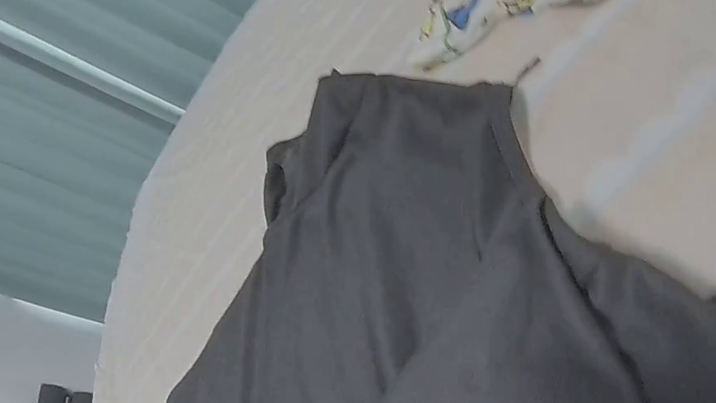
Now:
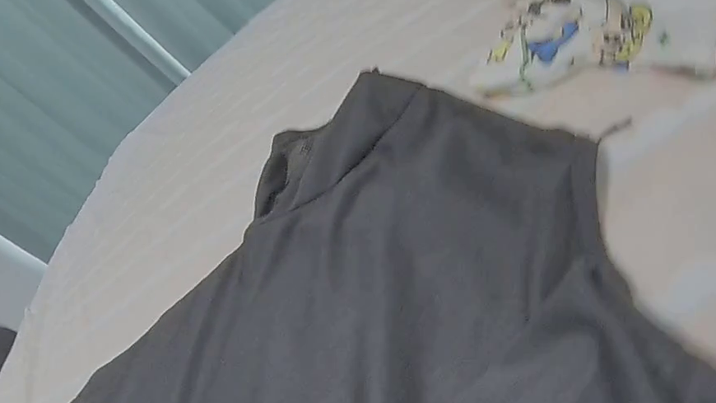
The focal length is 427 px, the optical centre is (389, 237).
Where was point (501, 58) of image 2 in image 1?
[429, 33]
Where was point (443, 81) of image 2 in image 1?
[388, 66]
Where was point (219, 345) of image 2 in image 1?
[264, 336]
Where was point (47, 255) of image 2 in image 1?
[101, 315]
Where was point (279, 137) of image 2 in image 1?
[271, 150]
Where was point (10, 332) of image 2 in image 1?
[85, 394]
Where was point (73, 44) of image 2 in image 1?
[69, 115]
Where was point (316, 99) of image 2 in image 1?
[297, 106]
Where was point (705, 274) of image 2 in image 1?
[611, 171]
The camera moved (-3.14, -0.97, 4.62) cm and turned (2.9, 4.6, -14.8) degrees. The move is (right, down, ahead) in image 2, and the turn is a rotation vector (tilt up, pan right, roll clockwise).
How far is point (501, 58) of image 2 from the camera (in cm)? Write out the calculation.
Match in image 1: (429, 33)
Lens distortion: too large to triangulate
Estimated depth ≈ 25.8 cm
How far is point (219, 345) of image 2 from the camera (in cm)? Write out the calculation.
Match in image 1: (264, 336)
Lens distortion: too large to triangulate
Estimated depth ≈ 28.4 cm
